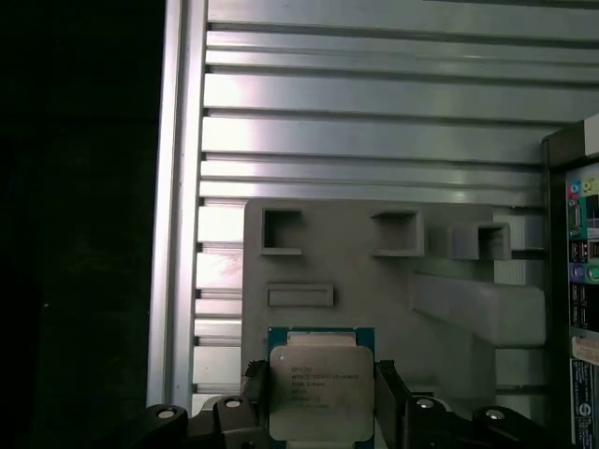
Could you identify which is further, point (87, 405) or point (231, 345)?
point (87, 405)

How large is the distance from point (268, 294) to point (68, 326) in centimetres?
108.9

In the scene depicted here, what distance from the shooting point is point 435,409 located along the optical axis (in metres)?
0.108

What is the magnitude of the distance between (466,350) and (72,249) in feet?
3.841

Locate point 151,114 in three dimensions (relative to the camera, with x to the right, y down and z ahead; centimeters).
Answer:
(-46.0, -36.0, 115.3)

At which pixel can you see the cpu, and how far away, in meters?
(320,398), 0.150 meters

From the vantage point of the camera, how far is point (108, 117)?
1.141m

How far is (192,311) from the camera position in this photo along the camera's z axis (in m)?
0.317

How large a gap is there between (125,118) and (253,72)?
97.7cm

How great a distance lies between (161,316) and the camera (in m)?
0.313

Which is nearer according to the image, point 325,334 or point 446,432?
point 446,432

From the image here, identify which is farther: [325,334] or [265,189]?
[265,189]

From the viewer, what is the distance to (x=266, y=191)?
325 mm

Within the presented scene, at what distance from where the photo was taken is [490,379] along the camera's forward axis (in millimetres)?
317

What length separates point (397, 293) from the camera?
0.317 metres

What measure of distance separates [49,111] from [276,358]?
52.01 inches

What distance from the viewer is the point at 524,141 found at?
13.23 inches

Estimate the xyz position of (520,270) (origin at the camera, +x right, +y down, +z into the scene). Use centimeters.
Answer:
(19.9, 3.7, 32.9)
